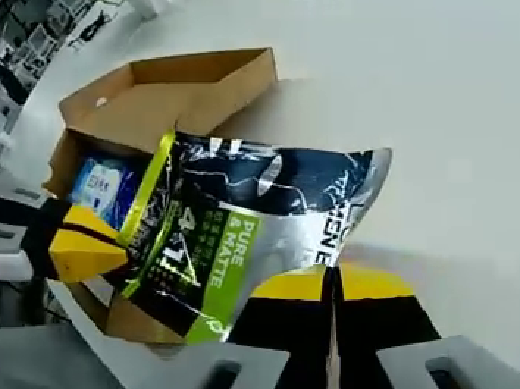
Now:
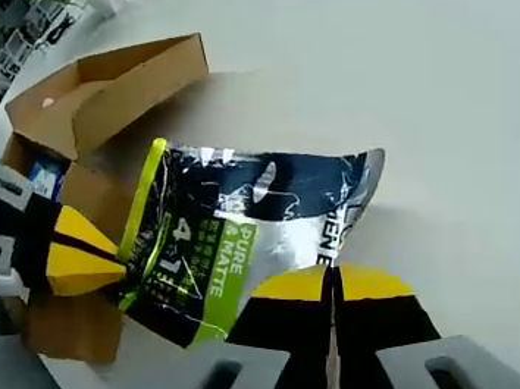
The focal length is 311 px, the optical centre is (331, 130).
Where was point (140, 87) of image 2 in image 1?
[226, 94]
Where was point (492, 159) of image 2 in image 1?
out of view
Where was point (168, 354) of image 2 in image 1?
hidden
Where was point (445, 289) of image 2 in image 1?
[487, 260]
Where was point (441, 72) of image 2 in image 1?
[482, 88]
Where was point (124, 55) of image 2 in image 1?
[188, 60]
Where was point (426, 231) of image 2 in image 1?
[473, 215]
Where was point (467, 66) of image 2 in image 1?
[503, 83]
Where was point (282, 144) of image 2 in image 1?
[353, 145]
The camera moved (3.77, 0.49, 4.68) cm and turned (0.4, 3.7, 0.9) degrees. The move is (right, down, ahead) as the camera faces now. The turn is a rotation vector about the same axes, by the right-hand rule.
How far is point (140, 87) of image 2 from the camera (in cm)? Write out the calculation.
In image 1: (226, 94)
Lens distortion: too large to triangulate
Depth by eye ~ 19.8 cm
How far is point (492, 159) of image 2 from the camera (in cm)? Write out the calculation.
In image 1: out of view, so can't triangulate
Depth by eye ~ 17.5 cm
